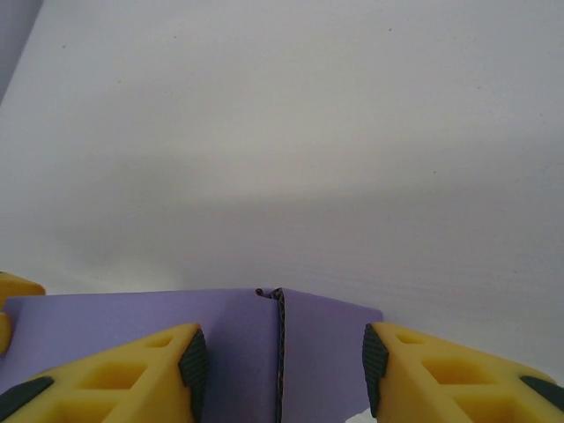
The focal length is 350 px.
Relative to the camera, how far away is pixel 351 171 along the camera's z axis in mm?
204

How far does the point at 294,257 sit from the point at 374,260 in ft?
0.158

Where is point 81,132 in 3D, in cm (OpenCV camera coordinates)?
(-22.8, -8.8, 38.5)

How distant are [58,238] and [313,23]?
0.316m

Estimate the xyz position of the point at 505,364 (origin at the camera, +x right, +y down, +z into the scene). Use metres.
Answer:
(0.044, 0.031, 0.068)

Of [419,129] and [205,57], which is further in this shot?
[205,57]

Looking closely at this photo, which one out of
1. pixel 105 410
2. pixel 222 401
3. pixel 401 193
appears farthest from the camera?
pixel 401 193

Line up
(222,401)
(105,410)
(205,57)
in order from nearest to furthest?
(105,410) < (222,401) < (205,57)

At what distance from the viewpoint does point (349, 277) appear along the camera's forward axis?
0.187 m

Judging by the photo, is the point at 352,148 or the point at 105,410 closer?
the point at 105,410

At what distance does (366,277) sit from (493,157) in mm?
87

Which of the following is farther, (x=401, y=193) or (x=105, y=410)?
(x=401, y=193)

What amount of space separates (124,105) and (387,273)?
1.036 ft

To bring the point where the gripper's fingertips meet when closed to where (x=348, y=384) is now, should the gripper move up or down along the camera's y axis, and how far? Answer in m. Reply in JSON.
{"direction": "down", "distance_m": 0.034}

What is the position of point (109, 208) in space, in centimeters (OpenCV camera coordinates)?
(-16.1, -0.2, 31.7)

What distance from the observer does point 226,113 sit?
27.3 centimetres

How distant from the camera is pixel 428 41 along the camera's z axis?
20.3cm

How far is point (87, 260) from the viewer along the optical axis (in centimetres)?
31.1

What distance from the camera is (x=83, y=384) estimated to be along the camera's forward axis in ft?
0.208

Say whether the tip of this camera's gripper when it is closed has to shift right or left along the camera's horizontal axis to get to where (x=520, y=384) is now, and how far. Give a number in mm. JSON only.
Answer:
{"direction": "right", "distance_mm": 41}

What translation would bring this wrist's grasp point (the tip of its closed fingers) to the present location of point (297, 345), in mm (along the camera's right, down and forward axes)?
(3, 4, 7)

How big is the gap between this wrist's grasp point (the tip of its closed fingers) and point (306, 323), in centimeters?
1.3

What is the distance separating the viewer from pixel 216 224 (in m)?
0.245

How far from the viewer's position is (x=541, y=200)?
153 millimetres

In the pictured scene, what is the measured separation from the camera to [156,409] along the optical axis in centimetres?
6.1

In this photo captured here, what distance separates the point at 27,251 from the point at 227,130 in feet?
0.916

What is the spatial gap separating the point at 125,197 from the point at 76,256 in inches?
3.04
